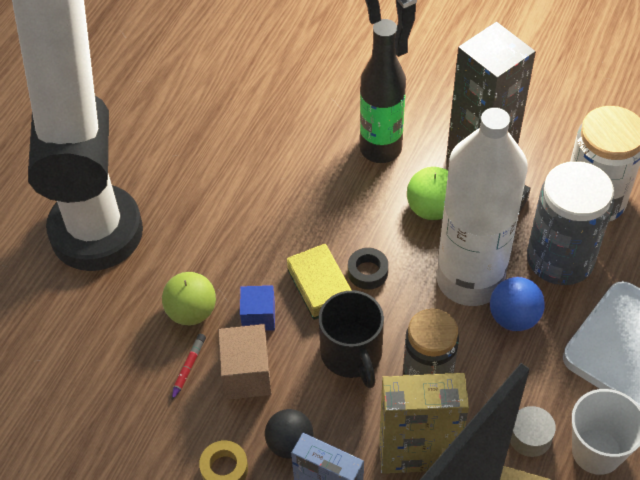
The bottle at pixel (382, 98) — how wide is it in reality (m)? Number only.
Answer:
0.06
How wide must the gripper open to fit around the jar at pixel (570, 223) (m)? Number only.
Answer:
0.09
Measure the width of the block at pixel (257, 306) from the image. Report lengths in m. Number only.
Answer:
0.04
